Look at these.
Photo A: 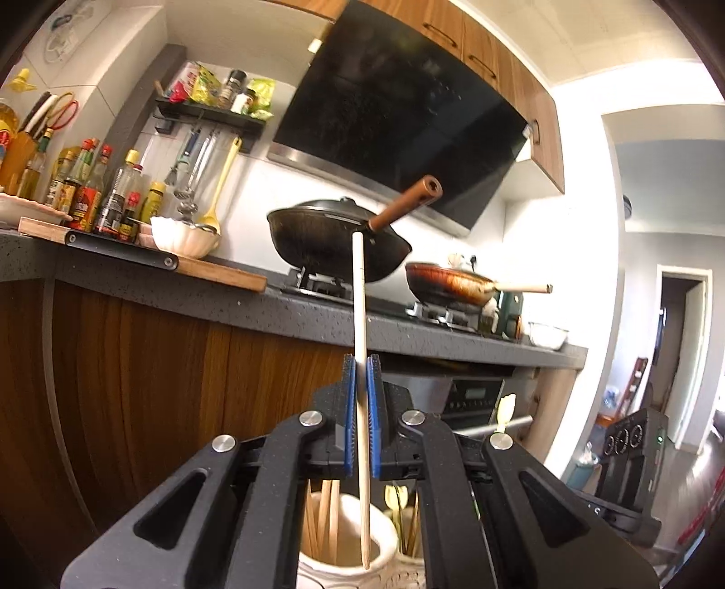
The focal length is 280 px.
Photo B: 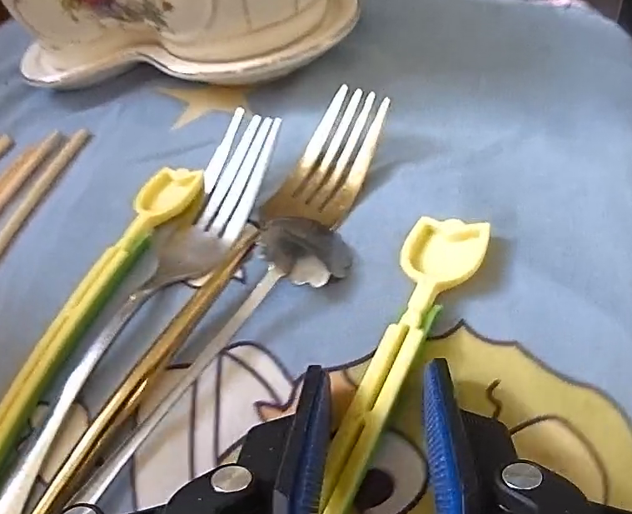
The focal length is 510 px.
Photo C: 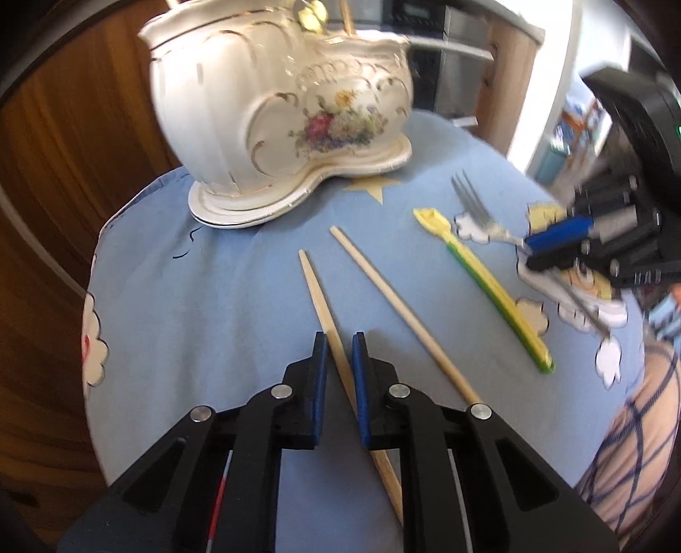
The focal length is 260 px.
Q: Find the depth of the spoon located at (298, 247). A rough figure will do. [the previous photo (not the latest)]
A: 0.16 meters
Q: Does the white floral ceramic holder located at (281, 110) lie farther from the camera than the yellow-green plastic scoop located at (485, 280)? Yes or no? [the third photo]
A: no
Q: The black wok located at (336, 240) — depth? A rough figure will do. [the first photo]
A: 0.54 meters
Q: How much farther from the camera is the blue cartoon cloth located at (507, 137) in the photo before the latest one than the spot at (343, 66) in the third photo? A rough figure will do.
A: 0.07 meters
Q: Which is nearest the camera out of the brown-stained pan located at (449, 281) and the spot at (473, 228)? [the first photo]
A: the brown-stained pan located at (449, 281)
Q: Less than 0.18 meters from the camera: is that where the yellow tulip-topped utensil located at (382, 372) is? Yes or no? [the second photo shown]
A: yes
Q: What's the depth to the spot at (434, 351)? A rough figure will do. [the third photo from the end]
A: 0.43 meters
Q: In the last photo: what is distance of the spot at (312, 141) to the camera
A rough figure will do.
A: 0.14 meters
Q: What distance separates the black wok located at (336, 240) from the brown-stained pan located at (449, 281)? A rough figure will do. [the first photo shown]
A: 0.39 meters
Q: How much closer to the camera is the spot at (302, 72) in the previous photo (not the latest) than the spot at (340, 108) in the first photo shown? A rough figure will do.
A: 0.52 meters
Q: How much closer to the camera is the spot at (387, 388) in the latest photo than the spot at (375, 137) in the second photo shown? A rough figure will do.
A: 0.10 meters
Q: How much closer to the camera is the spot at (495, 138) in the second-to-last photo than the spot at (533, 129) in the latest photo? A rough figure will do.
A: 0.56 meters
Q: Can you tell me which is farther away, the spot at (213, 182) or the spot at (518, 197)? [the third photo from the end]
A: the spot at (518, 197)
